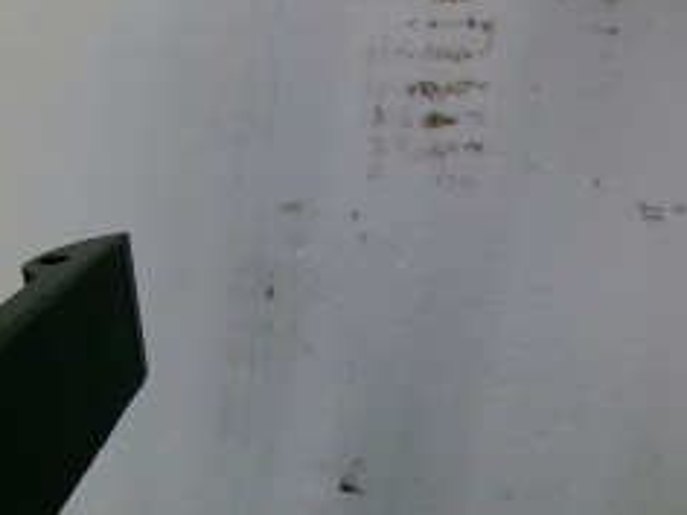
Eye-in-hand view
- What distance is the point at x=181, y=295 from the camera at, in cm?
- The depth of the point at x=181, y=295 is 23.7 cm.
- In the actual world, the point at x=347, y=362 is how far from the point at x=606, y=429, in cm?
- The real-world distance between the point at x=347, y=362 and the point at x=606, y=429 is approximately 9.4 cm.
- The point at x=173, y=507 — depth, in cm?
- From where the picture was taken, the point at x=173, y=507 is about 24.1 cm away.
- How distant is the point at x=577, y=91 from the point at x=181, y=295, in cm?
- The direct distance between the point at x=181, y=295 and the point at x=577, y=91 works out to 16.0 cm.
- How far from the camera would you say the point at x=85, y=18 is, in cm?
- The range from the camera to the point at x=85, y=18 is 24.0 cm.
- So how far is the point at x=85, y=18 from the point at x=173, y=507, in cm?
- Between the point at x=85, y=18 and the point at x=173, y=507, the distance is 18.6 cm.
